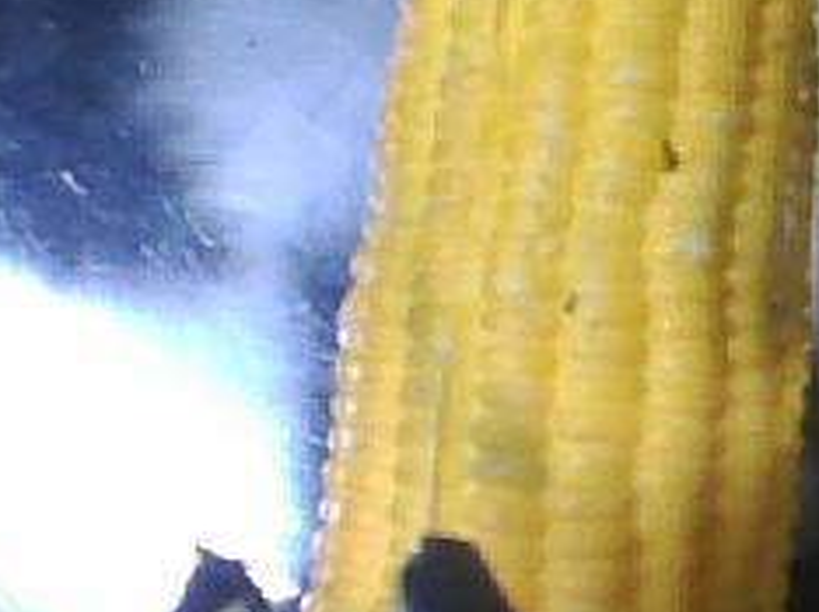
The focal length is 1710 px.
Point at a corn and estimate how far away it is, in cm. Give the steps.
Pixel: (575, 302)
Edge pixels: (369, 226), (805, 269)
Size in the image = sqrt((805 - 369)^2 + (269 - 226)^2) = 438 px
Real size: about 4.0 cm
Depth = focal length * real size / size in the image = 1710 * 4.0 / 438 = 15.6 cm
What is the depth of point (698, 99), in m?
0.151
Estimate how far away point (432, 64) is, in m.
0.163
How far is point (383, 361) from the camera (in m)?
0.158
